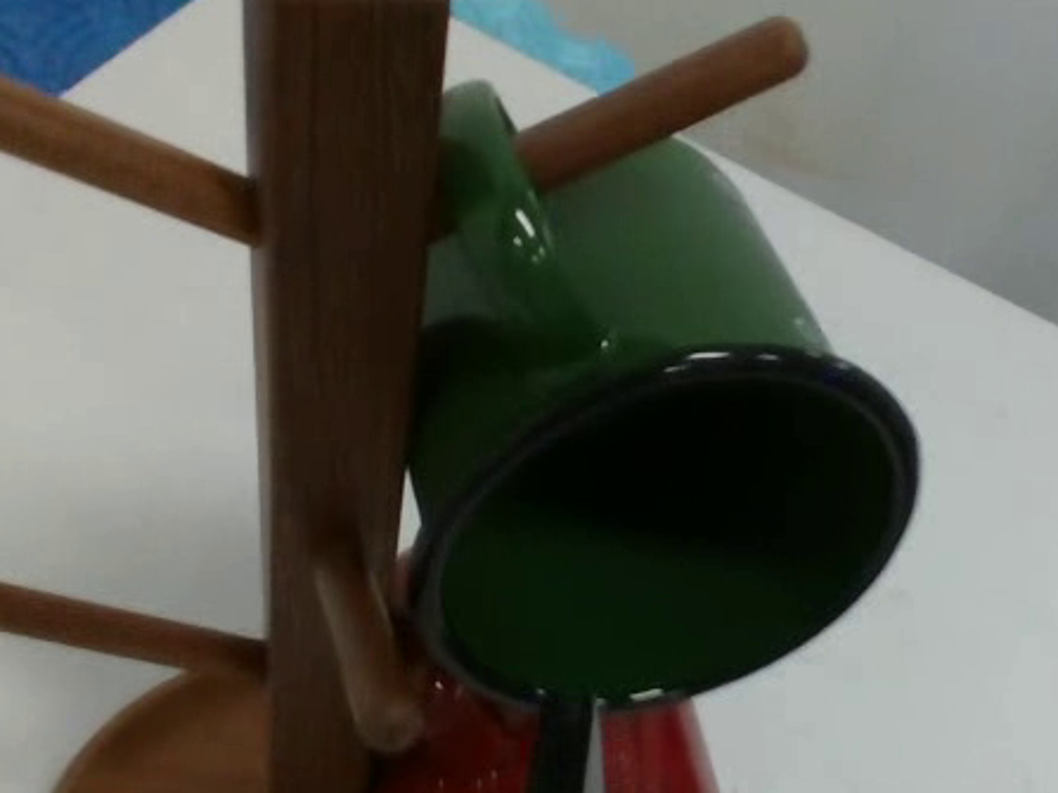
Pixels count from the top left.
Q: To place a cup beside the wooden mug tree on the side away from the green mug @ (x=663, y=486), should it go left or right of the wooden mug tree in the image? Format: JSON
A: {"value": "left"}
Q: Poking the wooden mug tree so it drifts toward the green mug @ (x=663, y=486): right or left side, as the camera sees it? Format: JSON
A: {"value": "left"}
